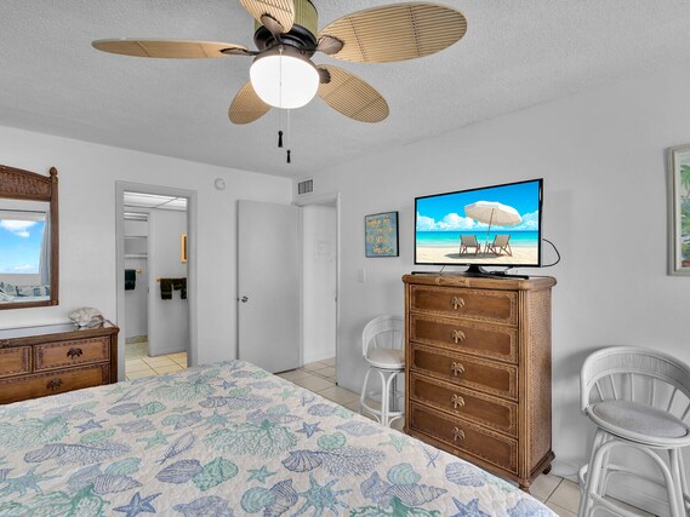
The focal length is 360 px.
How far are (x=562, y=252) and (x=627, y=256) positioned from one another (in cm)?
33

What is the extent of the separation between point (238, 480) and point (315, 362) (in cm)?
367

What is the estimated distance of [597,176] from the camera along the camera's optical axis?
2127 millimetres

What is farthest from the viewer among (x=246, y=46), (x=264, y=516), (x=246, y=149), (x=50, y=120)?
(x=246, y=149)

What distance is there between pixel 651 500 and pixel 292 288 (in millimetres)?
3492

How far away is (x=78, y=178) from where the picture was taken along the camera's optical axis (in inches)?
119

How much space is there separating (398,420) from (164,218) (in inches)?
164

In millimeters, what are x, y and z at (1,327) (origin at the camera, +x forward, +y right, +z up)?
(2712, -2624, -529)

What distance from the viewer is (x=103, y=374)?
9.17 ft

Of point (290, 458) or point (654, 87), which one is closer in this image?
point (290, 458)

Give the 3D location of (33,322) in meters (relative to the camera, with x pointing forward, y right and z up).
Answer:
(2.83, -2.48, -0.51)

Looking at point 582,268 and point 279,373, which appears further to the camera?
point 279,373

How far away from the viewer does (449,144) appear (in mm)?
2847

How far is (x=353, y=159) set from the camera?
3638 mm

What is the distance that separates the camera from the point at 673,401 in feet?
6.16

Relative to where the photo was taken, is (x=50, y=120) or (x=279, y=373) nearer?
(x=50, y=120)

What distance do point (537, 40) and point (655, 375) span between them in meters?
1.80

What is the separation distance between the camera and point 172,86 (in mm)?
2083

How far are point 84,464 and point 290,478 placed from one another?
68cm

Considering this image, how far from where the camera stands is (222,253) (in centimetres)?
388

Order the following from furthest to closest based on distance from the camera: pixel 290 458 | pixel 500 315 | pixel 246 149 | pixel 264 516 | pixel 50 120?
pixel 246 149 → pixel 50 120 → pixel 500 315 → pixel 290 458 → pixel 264 516

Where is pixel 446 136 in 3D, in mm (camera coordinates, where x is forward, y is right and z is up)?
(2860, 815, 980)

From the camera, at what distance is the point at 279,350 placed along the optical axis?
4.24 metres
